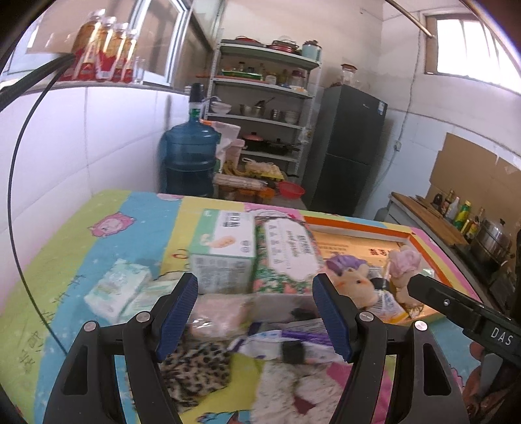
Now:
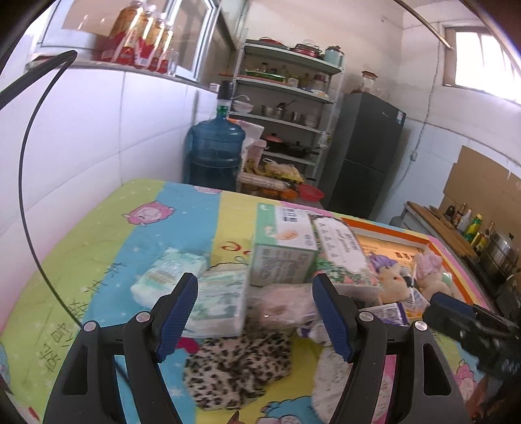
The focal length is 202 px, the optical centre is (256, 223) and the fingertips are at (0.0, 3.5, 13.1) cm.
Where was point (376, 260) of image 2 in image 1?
[340, 261]
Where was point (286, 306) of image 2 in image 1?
[212, 318]
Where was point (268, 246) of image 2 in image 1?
[201, 255]
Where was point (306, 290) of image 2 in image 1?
[235, 301]
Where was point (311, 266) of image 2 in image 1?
[251, 274]
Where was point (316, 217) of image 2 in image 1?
[268, 218]
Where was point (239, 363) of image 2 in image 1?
[168, 372]
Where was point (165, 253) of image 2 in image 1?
[114, 264]
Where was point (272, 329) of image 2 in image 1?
[203, 341]
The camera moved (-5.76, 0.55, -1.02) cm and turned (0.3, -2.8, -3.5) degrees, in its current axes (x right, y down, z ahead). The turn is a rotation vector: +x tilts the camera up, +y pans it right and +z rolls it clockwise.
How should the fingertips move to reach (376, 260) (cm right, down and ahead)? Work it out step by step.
Match in image 1: (340, 261)
Lens distortion: too large to triangulate
Estimated depth: about 26.4 cm
Right of the camera: about 18.3 cm
Down from the camera: about 5.6 cm
From the fingertips = (right, down, depth) - fingertips = (18.3, 5.6, 26.4) - (0.0, 3.5, 13.1) = (18.3, 2.1, 13.3) cm
If I closed now, would that point be between the fingertips? no
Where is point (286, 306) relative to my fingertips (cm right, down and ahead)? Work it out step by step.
Match in image 1: (212, 318)
Lens distortion: too large to triangulate
Estimated depth: about 15.6 cm
Right of the camera: about 2.4 cm
Down from the camera: about 6.9 cm
From the fingertips = (right, down, depth) - fingertips = (2.4, 6.9, 15.6) - (0.0, 3.5, 13.1) = (2.4, 3.4, 2.5) cm
If I closed now, would that point be between the fingertips? no
